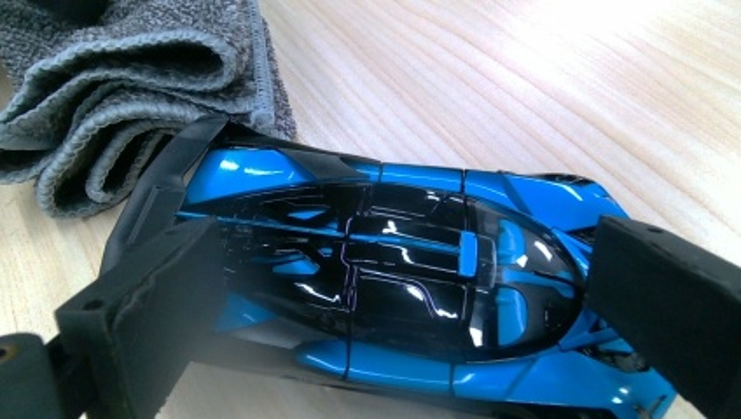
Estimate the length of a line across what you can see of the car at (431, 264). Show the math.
Real span ≈ 6.2 cm
Opposite edges: (413, 392), (445, 167)
Span in pixels = √((445 − 413)² + (392 − 167)²) = 227 px
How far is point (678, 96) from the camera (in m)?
0.16
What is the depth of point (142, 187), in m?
0.11
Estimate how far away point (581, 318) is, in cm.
9.4
